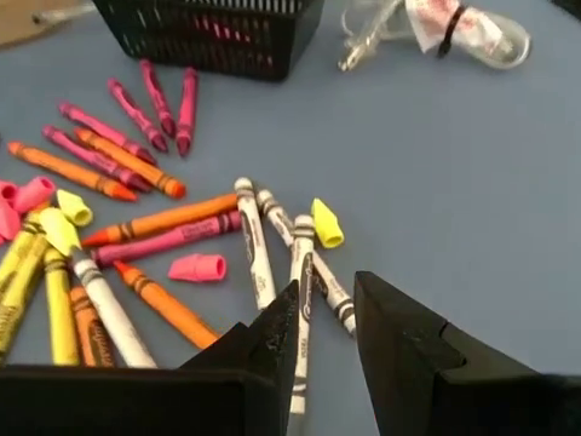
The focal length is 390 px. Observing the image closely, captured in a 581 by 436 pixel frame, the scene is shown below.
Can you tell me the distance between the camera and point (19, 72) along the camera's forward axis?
0.286 meters

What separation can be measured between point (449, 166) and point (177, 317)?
0.538ft

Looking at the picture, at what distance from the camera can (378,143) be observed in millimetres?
233

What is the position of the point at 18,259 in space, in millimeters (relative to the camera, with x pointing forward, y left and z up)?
(169, 120, -18)

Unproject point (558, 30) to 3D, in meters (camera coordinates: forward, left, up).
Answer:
(0.332, -0.224, 0.156)

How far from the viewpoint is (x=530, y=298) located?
167 mm

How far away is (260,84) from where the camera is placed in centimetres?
27.5

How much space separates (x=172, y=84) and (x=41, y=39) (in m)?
0.142

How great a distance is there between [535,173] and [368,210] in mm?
99

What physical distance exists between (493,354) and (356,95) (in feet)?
0.755

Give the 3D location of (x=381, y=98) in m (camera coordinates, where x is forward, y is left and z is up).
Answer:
(0.263, -0.061, 0.080)

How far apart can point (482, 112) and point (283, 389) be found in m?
0.246

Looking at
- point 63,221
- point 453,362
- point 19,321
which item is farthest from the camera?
point 63,221

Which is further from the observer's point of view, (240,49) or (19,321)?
(240,49)

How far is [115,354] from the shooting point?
146mm

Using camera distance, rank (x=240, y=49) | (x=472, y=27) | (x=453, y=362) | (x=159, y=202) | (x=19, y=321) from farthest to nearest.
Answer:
(x=472, y=27), (x=240, y=49), (x=159, y=202), (x=19, y=321), (x=453, y=362)

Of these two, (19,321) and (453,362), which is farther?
(19,321)

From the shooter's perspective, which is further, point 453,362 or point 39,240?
point 39,240

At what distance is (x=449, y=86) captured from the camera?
274mm

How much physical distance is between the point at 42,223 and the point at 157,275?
6.1 cm

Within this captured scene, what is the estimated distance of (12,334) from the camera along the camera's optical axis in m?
0.153

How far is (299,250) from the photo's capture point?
0.532 ft

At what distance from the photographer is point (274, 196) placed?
0.668 ft
